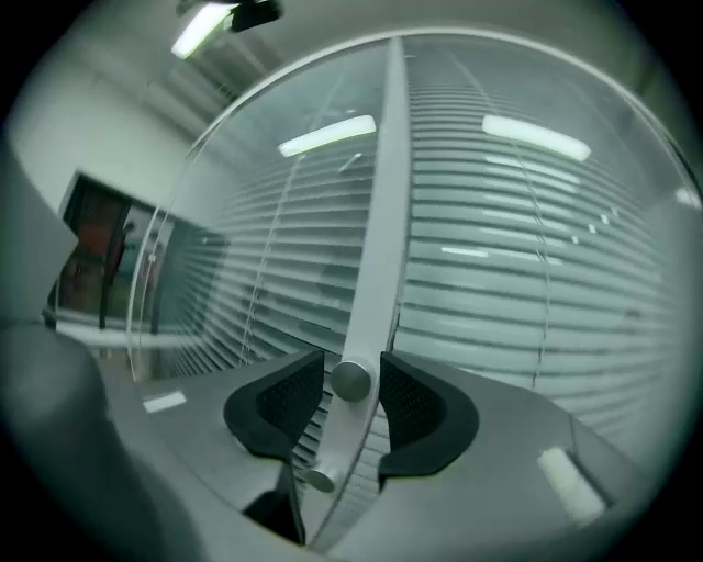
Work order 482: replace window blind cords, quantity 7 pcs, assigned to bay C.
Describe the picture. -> A fisheye view shows a black two-fingered gripper near a round metal knob on a pale post, with glass panes and horizontal blinds behind it.
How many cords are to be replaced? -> 7 pcs
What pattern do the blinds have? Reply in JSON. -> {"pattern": "horizontal stripes"}
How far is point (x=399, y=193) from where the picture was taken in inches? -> Somewhere near 5.0 inches.
